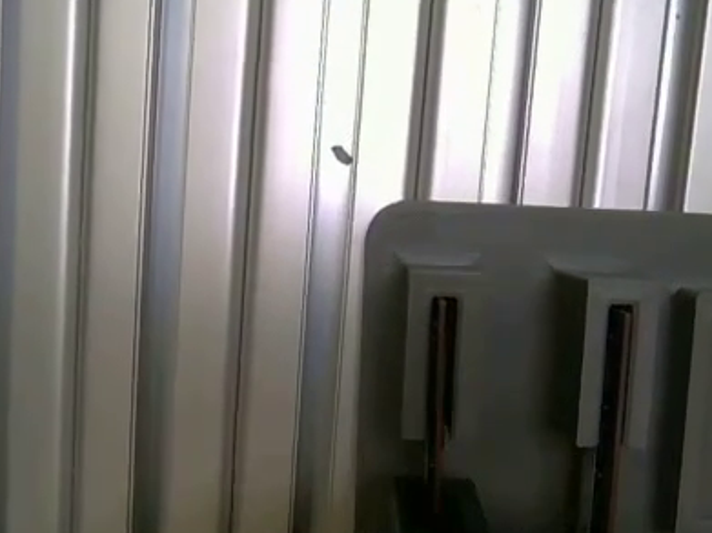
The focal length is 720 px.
<question>Let me know the depth of point (188,499).</question>
<answer>17.7 cm, roughly.</answer>
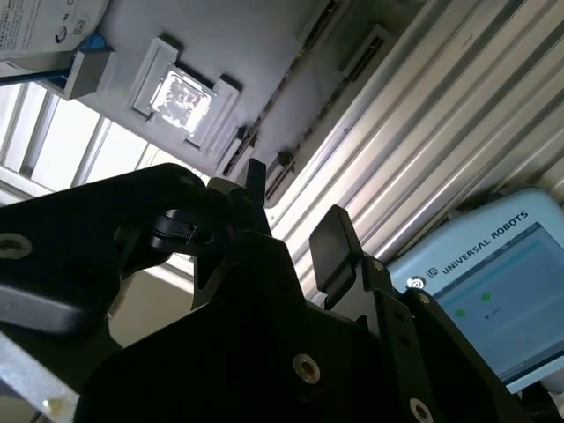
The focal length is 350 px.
<question>Let me know the depth of point (110,108).</question>
<answer>25.6 cm, roughly.</answer>
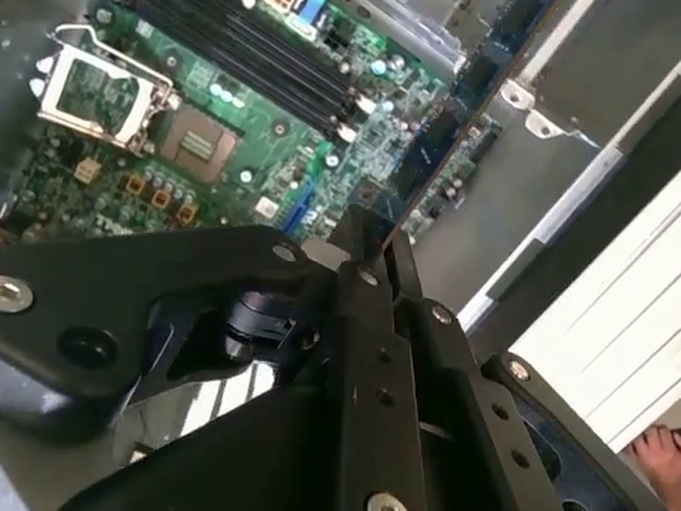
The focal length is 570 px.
<question>Let me know the depth of point (199,220).</question>
<answer>38.6 cm, roughly.</answer>
